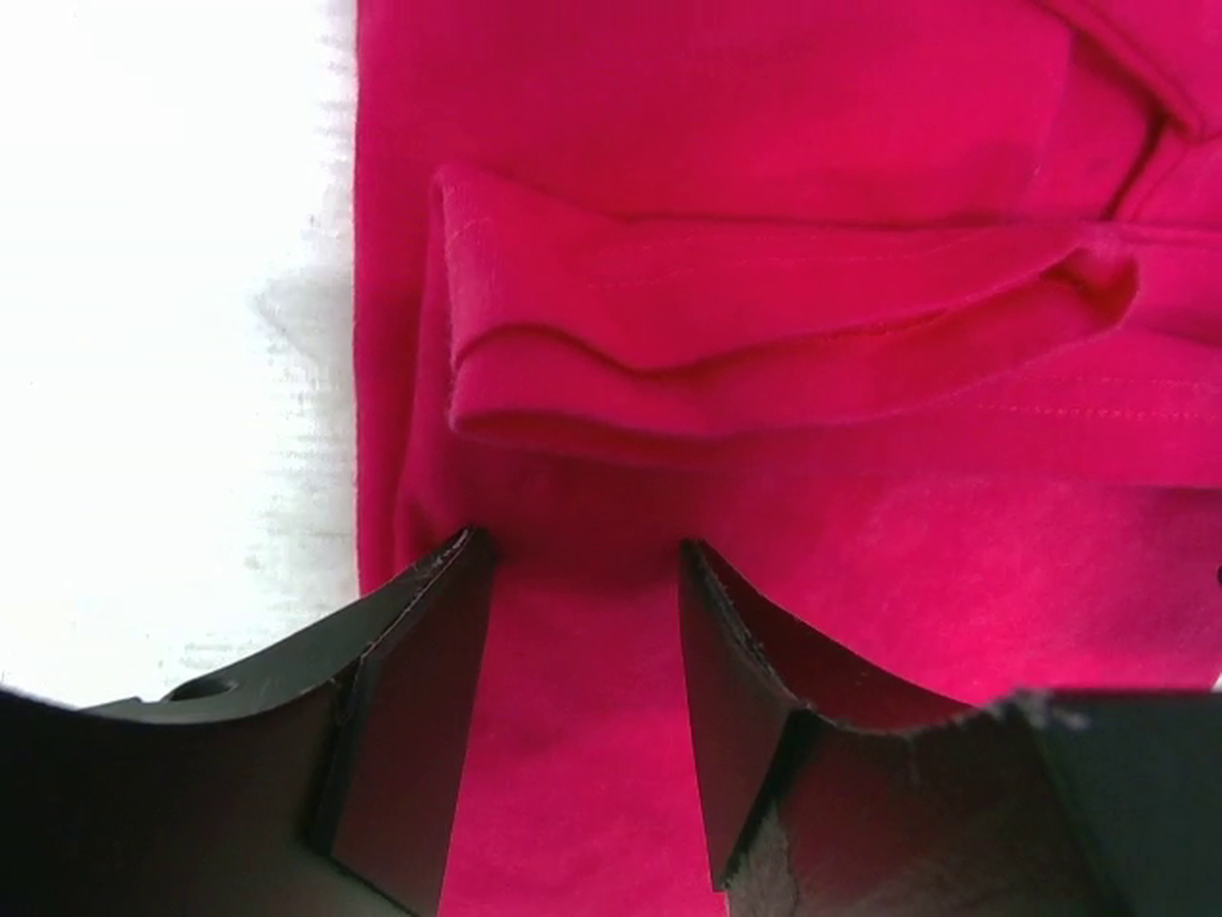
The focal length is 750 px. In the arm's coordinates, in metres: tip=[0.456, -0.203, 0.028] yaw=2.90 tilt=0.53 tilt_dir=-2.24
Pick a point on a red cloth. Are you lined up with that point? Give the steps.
Red cloth: at (837, 291)
Spot straight below the gripper: (580, 550)
Offset right in the image ≈ 0.043 m
Offset up in the image ≈ 0.053 m
Image right, in the arm's axes = (cos(yaw), sin(yaw)) = (cos(2.90), sin(2.90)) = (-0.971, 0.239)
Image up, in the arm's axes = (-sin(yaw), cos(yaw)) = (-0.239, -0.971)
Move = offset right · image right + offset up · image up = 0.043 · (-0.971, 0.239) + 0.053 · (-0.239, -0.971) = (-0.054, -0.041) m
New position = tip + move = (0.456, -0.203) + (-0.054, -0.041) = (0.402, -0.244) m
Length of the move = √((-0.054)² + (-0.041)²) = 0.068 m
Lined up (within 0.02 m)? 0.068 ≥ 0.02, so no
